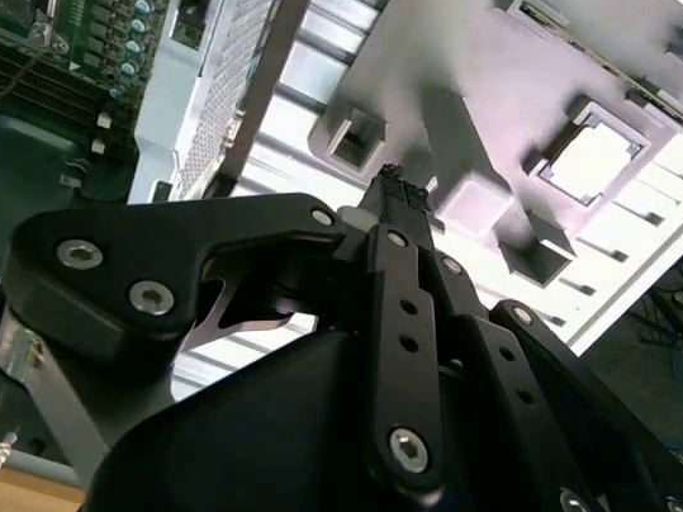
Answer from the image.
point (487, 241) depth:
39.9 cm.
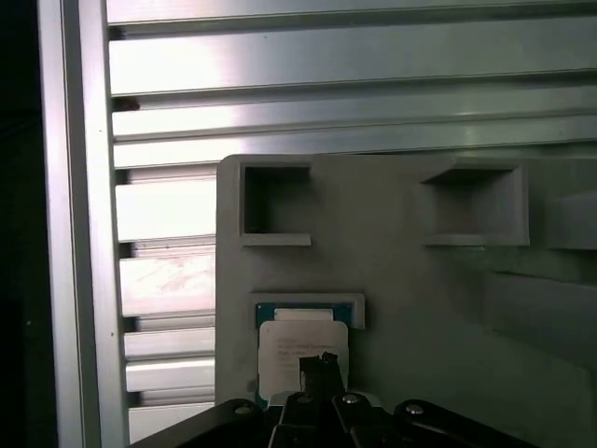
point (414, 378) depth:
19.3 cm.
